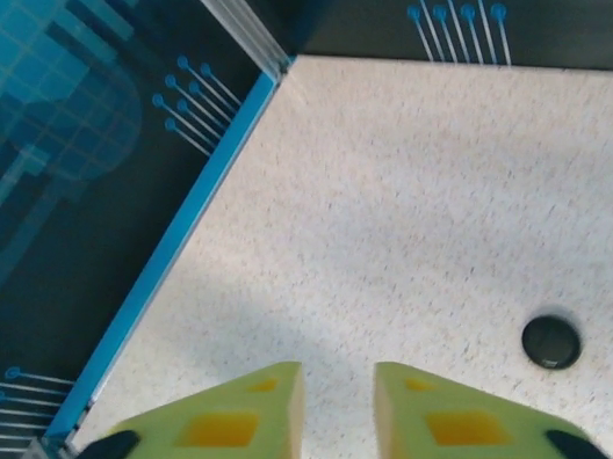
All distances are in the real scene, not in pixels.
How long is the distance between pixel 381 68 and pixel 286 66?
0.731ft

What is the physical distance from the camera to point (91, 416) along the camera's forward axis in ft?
2.21

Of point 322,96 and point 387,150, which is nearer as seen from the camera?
point 387,150

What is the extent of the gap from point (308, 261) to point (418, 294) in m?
0.16

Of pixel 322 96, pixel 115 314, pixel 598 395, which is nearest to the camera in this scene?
pixel 598 395

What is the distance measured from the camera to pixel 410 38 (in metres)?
0.61

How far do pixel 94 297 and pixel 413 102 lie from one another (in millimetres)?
565

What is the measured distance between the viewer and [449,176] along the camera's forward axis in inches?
20.98

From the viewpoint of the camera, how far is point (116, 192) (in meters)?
0.71

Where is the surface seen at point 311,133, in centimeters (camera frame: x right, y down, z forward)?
(0.8, -14.6, 68.7)

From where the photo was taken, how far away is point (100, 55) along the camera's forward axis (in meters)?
0.63

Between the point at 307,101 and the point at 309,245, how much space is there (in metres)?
0.26

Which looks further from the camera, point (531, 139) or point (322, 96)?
point (322, 96)

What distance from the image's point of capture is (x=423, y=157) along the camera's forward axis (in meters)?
0.56

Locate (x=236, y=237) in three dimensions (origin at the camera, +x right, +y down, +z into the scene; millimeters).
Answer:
(-103, 11, 678)

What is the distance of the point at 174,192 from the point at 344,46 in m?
0.37

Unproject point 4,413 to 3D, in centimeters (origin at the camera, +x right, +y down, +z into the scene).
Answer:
(-43.2, 26.3, 67.7)

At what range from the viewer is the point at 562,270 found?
426 mm

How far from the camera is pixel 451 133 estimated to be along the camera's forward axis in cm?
55.8

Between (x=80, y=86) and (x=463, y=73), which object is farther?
(x=80, y=86)

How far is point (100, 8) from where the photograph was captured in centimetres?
61.8

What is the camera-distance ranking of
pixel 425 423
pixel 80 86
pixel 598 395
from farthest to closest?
1. pixel 80 86
2. pixel 598 395
3. pixel 425 423

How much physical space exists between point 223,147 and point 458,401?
0.77 m
